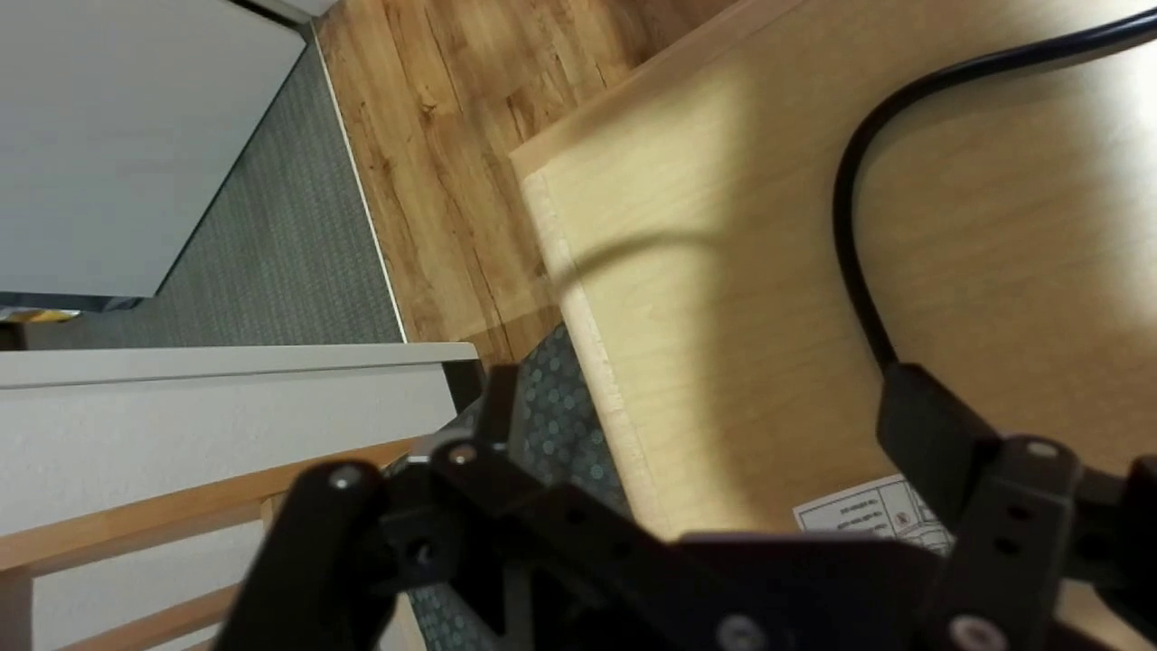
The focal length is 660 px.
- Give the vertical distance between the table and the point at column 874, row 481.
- 0 millimeters
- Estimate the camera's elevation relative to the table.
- 296 millimeters
